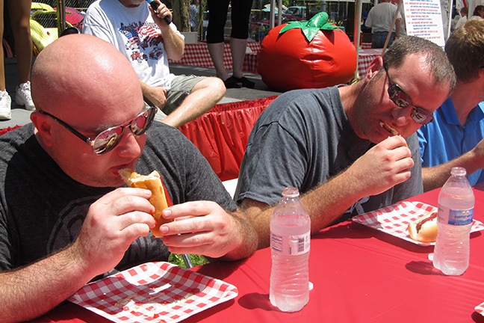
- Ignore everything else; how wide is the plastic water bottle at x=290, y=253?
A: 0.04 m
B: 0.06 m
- B
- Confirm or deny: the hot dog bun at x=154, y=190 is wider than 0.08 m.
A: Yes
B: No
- B
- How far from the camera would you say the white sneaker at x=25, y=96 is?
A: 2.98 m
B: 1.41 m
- A
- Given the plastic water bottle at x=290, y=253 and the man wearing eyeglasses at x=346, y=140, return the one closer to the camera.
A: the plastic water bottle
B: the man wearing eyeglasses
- A
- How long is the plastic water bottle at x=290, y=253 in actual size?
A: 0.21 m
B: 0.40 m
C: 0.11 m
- A
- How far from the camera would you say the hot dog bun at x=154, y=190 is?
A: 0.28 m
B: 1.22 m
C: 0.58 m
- B
